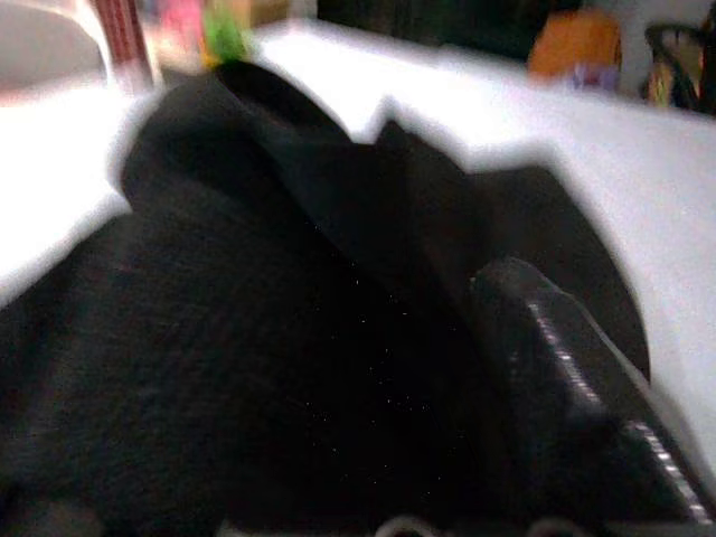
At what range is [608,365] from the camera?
0.206ft

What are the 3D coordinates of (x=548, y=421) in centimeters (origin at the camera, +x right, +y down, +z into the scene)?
(2.7, 2.2, 6.3)

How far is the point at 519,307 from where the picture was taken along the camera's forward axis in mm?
75

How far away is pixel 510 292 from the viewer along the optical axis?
0.079m

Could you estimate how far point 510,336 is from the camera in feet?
0.243

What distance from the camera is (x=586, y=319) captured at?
7.1 cm

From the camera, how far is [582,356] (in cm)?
6.4

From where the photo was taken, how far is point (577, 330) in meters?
0.067

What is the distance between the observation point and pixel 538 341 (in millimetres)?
68

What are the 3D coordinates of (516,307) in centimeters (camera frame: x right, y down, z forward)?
(2.6, 0.7, 7.5)

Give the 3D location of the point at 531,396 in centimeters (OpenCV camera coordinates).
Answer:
(2.6, 2.0, 6.7)

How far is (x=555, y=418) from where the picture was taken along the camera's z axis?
0.062 meters
